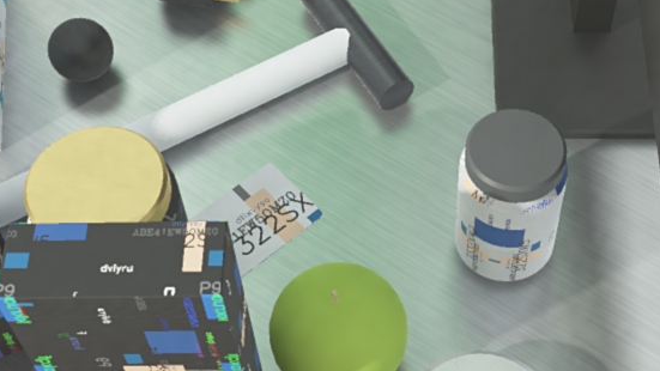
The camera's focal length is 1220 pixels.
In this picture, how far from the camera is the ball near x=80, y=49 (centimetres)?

80.0 cm

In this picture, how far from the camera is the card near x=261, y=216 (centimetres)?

76.7 cm

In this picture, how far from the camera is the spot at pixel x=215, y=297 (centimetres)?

51.9 cm

